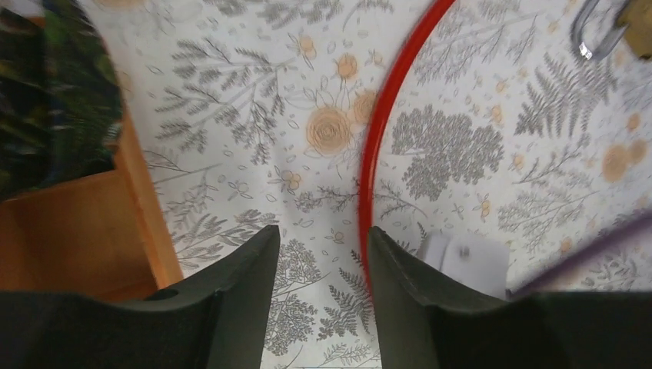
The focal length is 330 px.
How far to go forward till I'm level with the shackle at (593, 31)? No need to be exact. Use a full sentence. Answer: Projected onto the approach axis, the distance from the fingertips to the shackle at (593, 31) comes to 28 cm.
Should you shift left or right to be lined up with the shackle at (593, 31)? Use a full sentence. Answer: Measured against the claw, the shackle at (593, 31) lies right.
